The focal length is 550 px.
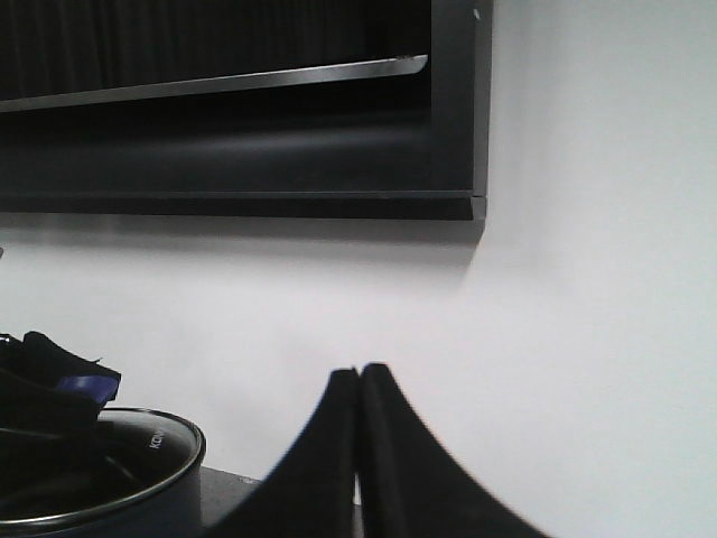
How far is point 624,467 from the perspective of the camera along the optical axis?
1.610 feet

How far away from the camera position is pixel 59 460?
36.4cm

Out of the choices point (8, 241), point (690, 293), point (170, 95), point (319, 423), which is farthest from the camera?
point (8, 241)

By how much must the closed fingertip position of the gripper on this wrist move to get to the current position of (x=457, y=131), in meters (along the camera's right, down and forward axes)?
(0.076, -0.134, 0.329)

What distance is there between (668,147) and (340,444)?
18.04 inches

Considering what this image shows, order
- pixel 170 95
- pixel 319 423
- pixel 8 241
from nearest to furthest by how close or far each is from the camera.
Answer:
pixel 319 423 < pixel 170 95 < pixel 8 241

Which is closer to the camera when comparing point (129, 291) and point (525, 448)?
point (525, 448)

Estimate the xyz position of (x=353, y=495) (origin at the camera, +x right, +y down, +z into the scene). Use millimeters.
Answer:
(-1, 30, 70)

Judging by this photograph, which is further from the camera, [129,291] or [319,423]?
[129,291]

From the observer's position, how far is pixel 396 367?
1.851 ft

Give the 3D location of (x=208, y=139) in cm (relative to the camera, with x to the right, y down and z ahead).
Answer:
(-16.3, -12.4, 58.2)

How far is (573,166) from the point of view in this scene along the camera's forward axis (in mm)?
477

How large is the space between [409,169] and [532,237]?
12.8 centimetres

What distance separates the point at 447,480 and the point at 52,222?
80.6 centimetres

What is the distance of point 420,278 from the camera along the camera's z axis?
0.547 metres

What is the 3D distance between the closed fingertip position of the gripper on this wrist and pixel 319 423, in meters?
0.031

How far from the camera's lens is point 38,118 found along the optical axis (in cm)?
69.7

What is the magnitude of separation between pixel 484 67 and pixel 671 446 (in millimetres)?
361

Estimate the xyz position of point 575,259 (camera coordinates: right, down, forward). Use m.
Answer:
(0.188, 0.002, 0.488)

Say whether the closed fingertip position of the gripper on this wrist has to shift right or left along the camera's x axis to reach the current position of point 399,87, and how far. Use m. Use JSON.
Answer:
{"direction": "right", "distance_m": 0.032}

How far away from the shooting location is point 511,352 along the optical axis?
51.9 cm

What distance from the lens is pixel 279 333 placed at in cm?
61.2

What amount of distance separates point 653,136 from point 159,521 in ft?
1.499

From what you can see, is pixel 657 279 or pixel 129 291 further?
pixel 129 291

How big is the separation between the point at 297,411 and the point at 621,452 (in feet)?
1.067

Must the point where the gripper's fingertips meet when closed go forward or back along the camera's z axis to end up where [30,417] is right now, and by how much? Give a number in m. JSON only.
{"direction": "forward", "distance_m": 0.229}

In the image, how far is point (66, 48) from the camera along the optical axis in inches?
25.40
